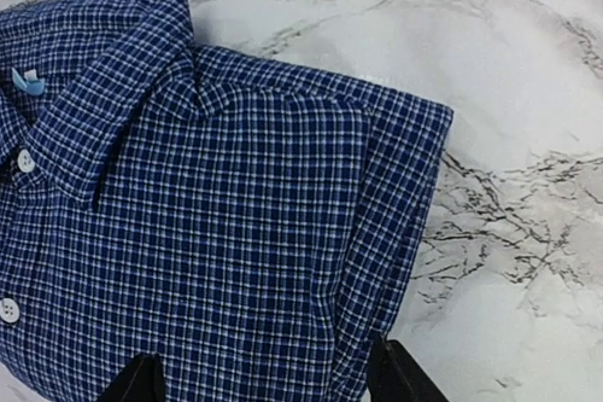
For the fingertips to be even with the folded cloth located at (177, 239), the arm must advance 2.9 in.
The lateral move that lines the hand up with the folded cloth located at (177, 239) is 1.2 in to the left.
